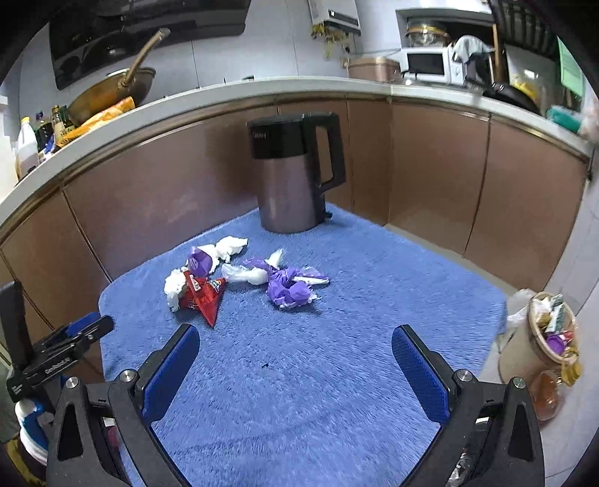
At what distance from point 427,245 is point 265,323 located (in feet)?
3.272

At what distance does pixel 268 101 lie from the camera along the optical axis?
498 mm

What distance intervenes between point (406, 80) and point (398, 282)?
3.296 feet

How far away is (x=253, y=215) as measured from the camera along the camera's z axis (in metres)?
0.581

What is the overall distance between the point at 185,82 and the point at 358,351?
1169 mm

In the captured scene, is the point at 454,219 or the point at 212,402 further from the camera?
the point at 454,219

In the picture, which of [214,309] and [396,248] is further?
[396,248]

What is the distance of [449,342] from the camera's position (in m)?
0.236

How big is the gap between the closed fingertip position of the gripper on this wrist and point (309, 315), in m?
0.190

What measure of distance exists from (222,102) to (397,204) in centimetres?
92.9

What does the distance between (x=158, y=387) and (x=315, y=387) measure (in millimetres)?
202

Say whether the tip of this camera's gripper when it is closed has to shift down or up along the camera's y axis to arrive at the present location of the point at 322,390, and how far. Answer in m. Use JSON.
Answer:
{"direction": "down", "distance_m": 0.107}

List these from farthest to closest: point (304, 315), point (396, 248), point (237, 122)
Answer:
point (237, 122) → point (396, 248) → point (304, 315)

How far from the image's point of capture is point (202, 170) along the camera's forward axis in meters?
0.484

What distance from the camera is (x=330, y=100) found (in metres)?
0.611

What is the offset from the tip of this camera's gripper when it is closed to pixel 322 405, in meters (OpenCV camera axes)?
(0.027, 0.118, 0.081)

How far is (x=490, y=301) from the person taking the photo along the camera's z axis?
0.266 metres

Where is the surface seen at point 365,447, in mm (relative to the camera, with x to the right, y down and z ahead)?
(69, 183, 163)

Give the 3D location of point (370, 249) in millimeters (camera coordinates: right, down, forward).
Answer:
(139, -20, 415)

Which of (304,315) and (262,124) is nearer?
(304,315)

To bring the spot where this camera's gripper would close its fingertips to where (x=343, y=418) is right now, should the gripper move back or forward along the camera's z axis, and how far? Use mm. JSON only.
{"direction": "forward", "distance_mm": 65}

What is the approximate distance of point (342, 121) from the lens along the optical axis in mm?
688

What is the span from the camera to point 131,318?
1.107 ft

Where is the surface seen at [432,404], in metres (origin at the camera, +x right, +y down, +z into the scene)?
(0.051, 0.054, 0.062)

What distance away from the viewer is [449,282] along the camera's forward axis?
318 millimetres

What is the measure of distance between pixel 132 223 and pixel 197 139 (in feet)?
0.794

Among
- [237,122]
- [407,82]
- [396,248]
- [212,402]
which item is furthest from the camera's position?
[407,82]
